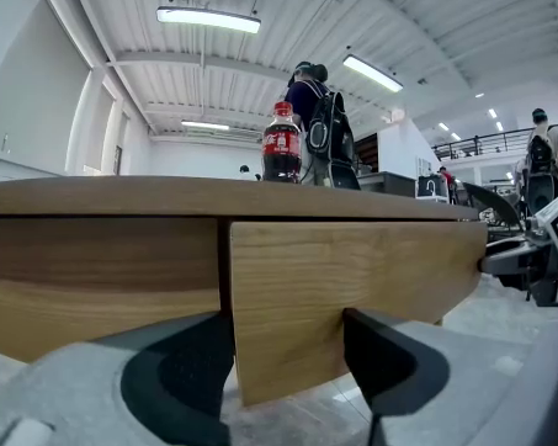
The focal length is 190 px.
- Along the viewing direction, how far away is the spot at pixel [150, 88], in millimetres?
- It's about 2938 millimetres away.
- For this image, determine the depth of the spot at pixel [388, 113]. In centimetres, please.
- Approximately 361.8 centimetres.
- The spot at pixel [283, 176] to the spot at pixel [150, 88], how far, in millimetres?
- About 4655 millimetres, straight-line.
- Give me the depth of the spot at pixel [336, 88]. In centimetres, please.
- About 308.9 centimetres from the camera.
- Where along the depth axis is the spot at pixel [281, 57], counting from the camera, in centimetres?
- Somewhere near 239.1 centimetres.
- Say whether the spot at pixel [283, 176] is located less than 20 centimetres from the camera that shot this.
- no
